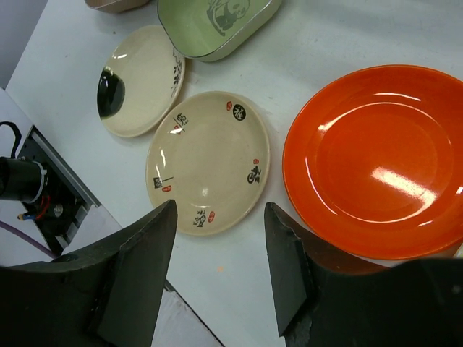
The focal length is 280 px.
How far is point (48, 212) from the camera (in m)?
0.425
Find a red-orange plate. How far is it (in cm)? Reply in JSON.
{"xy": [373, 152], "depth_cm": 22.8}
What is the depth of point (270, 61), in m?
0.291
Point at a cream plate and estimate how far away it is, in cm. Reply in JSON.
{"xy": [207, 163], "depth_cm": 30.5}
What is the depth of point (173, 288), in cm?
30.3
